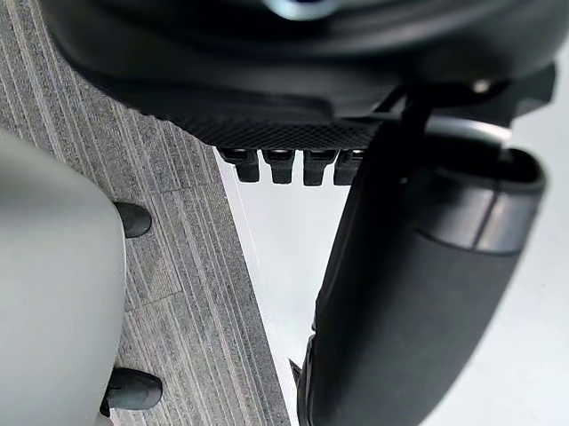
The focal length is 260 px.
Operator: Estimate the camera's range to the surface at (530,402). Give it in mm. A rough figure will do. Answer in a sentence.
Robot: The surface at (530,402) is at a depth of 167 mm.
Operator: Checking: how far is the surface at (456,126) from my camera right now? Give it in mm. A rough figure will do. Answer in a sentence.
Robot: The depth of the surface at (456,126) is 43 mm.
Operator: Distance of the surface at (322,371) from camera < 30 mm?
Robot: no
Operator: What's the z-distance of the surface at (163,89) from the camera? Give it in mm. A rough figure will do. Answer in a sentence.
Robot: Looking through the camera, the surface at (163,89) is about 50 mm away.
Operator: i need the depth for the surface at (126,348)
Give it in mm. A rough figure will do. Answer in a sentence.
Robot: The surface at (126,348) sits 520 mm from the camera.
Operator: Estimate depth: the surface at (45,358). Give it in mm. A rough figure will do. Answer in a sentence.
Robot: The depth at the surface at (45,358) is 153 mm.
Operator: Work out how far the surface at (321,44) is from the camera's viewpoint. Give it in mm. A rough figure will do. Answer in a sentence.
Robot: The distance between the lens and the surface at (321,44) is 41 mm.
